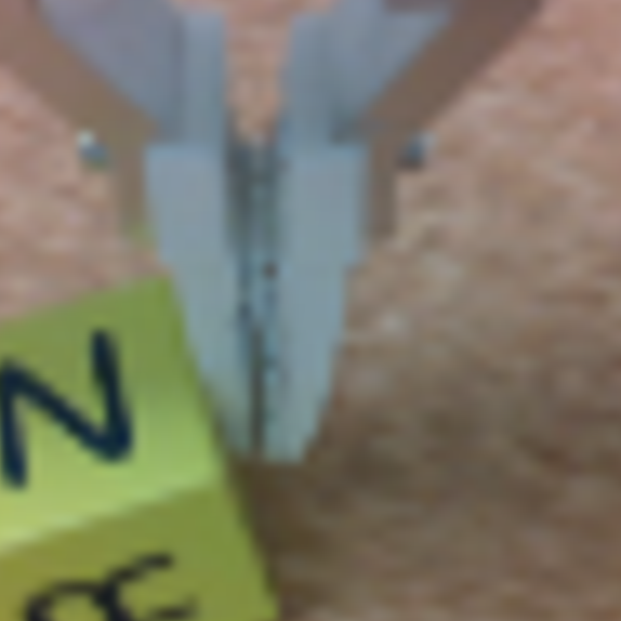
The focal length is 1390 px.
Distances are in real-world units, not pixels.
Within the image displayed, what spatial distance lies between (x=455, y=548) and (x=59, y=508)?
2.25 inches

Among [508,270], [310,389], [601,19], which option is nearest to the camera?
[310,389]

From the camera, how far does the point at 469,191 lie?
231 mm

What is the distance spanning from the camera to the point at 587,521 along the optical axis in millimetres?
185

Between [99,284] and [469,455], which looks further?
[99,284]

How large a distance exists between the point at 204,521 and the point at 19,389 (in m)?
0.028

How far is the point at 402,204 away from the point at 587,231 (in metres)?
0.031

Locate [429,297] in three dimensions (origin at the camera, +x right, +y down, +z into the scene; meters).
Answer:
(0.019, -0.002, 0.217)

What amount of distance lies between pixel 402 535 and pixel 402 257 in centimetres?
5.3

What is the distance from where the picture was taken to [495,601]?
0.588 ft

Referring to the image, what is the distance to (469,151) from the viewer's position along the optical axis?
238mm

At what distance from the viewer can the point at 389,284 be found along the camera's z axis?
0.220 meters

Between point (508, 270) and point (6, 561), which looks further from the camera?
point (508, 270)

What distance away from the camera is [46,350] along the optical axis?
0.552 ft

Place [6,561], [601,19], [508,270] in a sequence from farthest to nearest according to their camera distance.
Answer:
[601,19], [508,270], [6,561]

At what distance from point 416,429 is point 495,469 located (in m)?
0.013

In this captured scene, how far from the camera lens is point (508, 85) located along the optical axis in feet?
0.814

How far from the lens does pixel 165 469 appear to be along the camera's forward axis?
156mm

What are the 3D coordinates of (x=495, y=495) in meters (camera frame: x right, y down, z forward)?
(0.025, 0.026, 0.190)

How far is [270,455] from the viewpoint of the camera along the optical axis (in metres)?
0.195

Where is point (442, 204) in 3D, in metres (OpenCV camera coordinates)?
(0.022, -0.017, 0.230)

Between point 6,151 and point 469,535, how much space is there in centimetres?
11.9

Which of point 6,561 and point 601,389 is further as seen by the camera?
point 601,389
